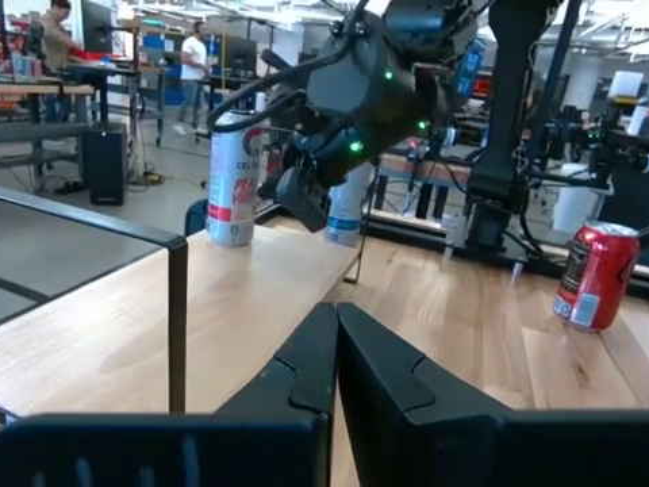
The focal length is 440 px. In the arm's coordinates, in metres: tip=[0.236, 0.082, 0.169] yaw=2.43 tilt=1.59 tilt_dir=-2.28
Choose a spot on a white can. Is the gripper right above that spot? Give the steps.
White can: at (233, 180)
Going straight down, the gripper lands: below the image
Offset right in the image ≈ -0.080 m
Offset up in the image ≈ 0.402 m
Image right, in the arm's axes = (cos(yaw), sin(yaw)) = (cos(2.43), sin(2.43)) = (-0.757, 0.653)
Image up, in the arm's axes = (-sin(yaw), cos(yaw)) = (-0.653, -0.757)
Move = offset right * image right + offset up * image up = -0.080 * (-0.757, 0.653) + 0.402 * (-0.653, -0.757) = (-0.202, -0.357) m
New position = tip + move = (0.236, 0.082) + (-0.202, -0.357) = (0.034, -0.275) m
Length of the move = sqrt((-0.202)^2 + (-0.357)^2) = 0.410 m
Lined up (within 0.02 m)? 0.410 >= 0.02, so no
